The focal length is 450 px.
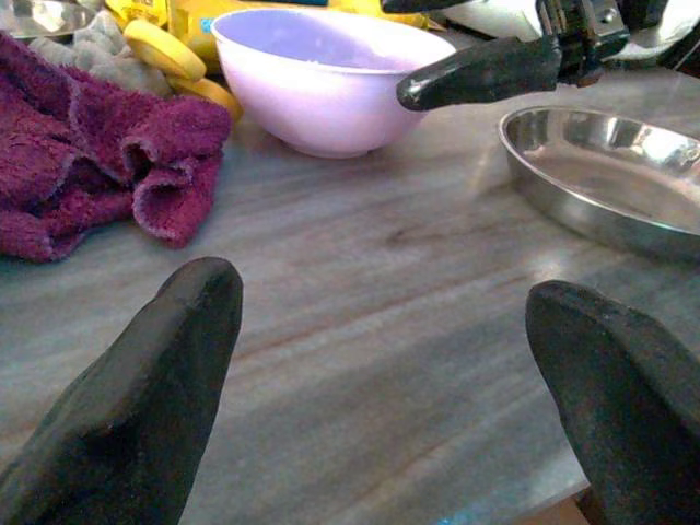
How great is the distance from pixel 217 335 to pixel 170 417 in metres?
0.021

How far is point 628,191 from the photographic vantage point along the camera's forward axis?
0.263 metres

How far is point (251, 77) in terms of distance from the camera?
21.9cm

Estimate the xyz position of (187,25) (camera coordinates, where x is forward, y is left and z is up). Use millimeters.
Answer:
(296, 111, 157)

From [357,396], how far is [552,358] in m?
0.069

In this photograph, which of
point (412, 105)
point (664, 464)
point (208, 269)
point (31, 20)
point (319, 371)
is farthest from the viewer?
point (31, 20)

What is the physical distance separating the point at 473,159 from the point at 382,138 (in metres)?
0.074

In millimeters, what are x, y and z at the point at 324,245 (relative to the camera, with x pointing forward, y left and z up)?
(199, 13, 7)

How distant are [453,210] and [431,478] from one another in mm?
144

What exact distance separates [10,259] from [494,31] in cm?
60.2

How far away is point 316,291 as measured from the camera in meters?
0.176

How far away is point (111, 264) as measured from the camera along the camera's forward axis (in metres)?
0.174

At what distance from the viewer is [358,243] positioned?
20.3 cm

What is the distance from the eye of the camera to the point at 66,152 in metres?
0.178

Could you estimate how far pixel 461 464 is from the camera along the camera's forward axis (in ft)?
0.423

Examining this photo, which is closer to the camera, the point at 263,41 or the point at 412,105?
the point at 412,105

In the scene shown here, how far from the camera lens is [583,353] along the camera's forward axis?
0.079 m

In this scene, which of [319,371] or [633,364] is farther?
[319,371]

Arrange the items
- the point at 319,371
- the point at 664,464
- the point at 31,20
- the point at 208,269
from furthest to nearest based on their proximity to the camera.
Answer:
the point at 31,20, the point at 319,371, the point at 208,269, the point at 664,464

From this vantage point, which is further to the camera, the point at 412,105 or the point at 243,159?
the point at 243,159

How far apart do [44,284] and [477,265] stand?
174 mm

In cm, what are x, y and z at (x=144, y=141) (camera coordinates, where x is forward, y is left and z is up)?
(18.3, 8.6, 4.9)

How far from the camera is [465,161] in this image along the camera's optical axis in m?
0.280
